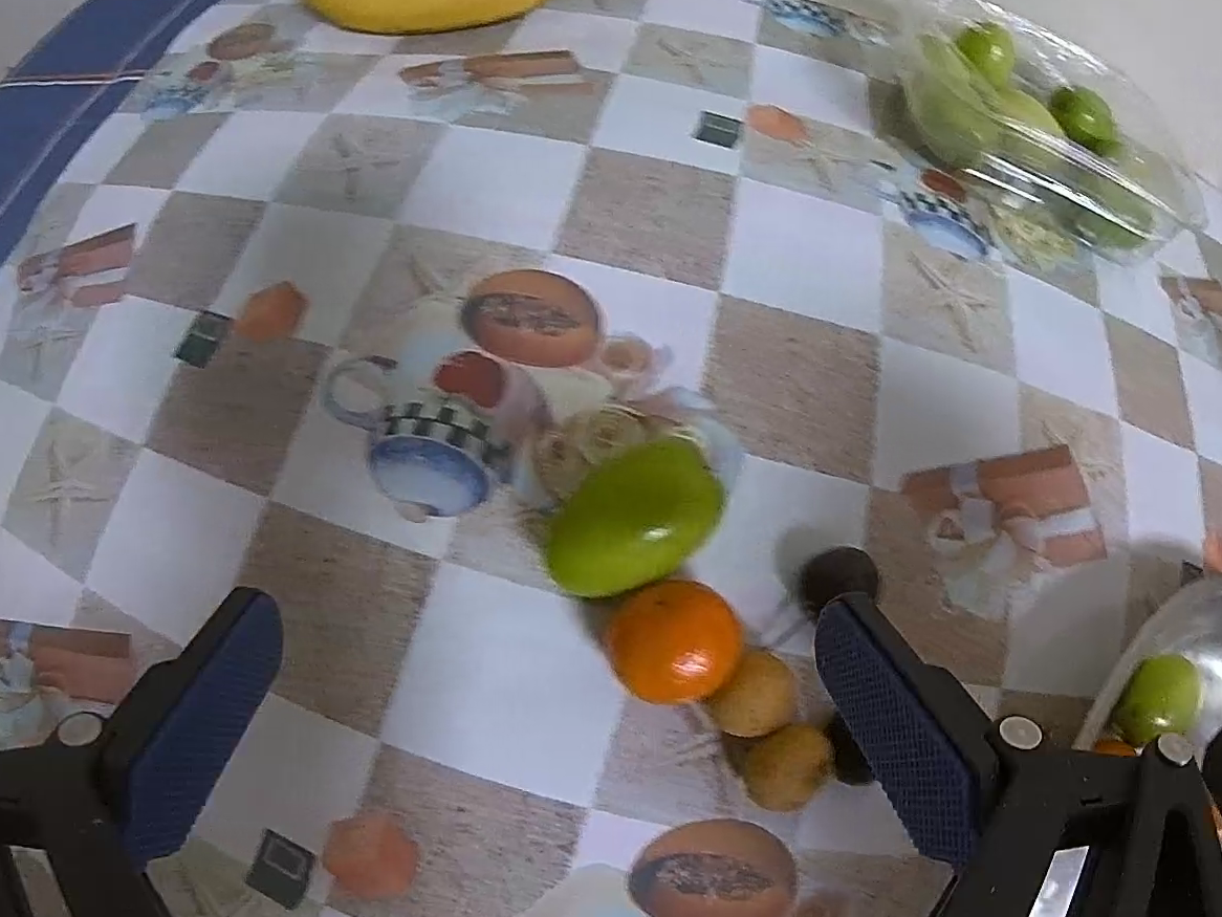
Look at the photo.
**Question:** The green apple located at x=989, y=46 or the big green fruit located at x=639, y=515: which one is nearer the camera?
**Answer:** the big green fruit

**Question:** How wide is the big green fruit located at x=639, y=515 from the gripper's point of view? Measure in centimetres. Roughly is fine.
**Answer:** 4cm

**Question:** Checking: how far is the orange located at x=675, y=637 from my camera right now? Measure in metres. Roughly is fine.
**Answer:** 0.16m

